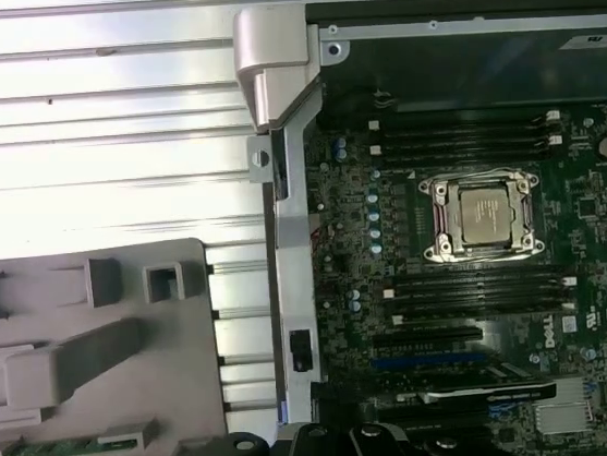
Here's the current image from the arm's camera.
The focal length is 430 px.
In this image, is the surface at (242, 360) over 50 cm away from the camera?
Nope
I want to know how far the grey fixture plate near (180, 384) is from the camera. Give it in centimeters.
~36.0 cm
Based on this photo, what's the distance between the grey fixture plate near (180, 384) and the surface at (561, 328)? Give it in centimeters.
~32.4 cm
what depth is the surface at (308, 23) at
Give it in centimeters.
~21.4 cm
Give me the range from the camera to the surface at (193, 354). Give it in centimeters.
~36.2 cm
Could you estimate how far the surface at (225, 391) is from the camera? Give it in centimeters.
~36.6 cm
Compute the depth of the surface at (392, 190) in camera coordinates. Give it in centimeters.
~35.9 cm
